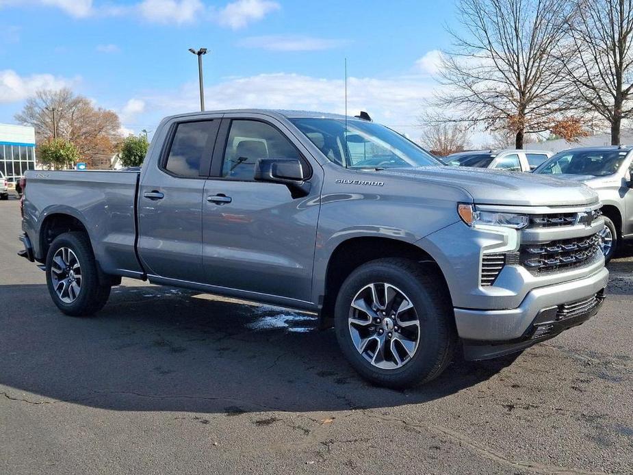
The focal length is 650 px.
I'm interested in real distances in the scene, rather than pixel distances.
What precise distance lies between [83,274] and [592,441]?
487 cm

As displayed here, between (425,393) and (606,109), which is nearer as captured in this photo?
(425,393)

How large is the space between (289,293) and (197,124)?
6.26 ft

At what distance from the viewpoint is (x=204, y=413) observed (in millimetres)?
4070

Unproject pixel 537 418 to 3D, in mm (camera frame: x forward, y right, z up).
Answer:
(3926, 1331, -1090)

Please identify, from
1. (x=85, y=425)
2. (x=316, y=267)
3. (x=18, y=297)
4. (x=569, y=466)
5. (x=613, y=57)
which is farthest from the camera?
(x=613, y=57)

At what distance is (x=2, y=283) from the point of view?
873cm

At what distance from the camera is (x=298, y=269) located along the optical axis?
484 cm

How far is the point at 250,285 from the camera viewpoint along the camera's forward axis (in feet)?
17.1

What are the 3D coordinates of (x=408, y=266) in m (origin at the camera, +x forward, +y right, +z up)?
(4.34, 0.61, -0.19)

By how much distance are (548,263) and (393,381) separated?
4.18 feet

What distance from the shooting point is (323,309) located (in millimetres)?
4844

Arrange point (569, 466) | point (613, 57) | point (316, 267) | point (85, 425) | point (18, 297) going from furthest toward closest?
1. point (613, 57)
2. point (18, 297)
3. point (316, 267)
4. point (85, 425)
5. point (569, 466)

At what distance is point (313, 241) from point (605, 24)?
22473 millimetres

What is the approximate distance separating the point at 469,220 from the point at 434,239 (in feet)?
0.81

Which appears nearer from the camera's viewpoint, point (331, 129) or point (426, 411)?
point (426, 411)

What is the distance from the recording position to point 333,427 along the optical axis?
3840 mm

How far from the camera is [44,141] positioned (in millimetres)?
76562

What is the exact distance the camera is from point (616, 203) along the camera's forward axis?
9.04 metres

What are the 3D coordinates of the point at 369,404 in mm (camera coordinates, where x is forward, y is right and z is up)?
(4203, 344, -1075)

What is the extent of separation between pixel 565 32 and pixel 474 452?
24.3m

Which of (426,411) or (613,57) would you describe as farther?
(613,57)

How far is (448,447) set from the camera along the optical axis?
3.54 meters
